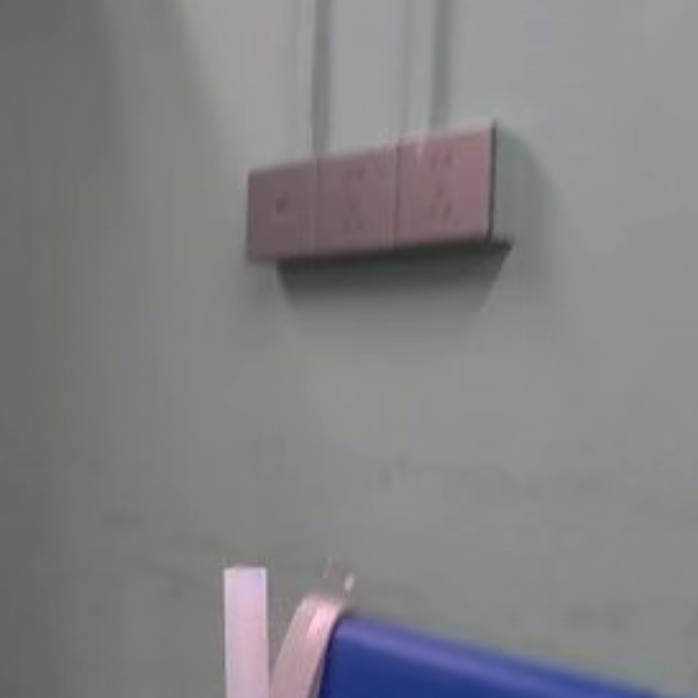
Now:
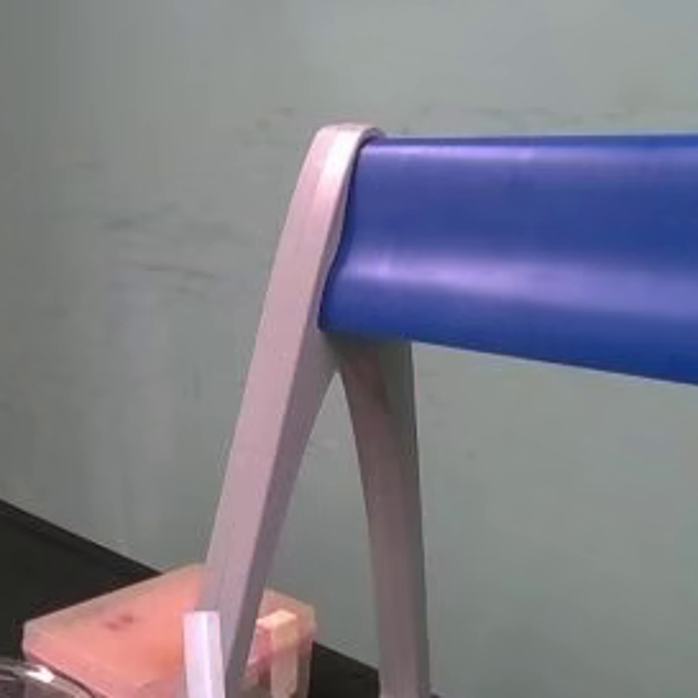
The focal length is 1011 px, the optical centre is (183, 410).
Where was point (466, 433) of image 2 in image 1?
out of view
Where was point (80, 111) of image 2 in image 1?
[87, 413]
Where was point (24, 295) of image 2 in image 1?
[21, 572]
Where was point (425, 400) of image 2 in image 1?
out of view
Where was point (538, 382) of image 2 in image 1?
out of view
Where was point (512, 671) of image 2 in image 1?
out of view
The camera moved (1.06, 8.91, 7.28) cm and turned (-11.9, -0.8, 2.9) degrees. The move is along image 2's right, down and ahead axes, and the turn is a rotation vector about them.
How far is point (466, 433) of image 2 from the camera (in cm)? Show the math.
Same point in image 1: out of view, so can't triangulate
Depth: about 78.4 cm
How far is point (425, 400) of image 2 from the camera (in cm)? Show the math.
Same point in image 1: out of view, so can't triangulate
Depth: about 80.7 cm
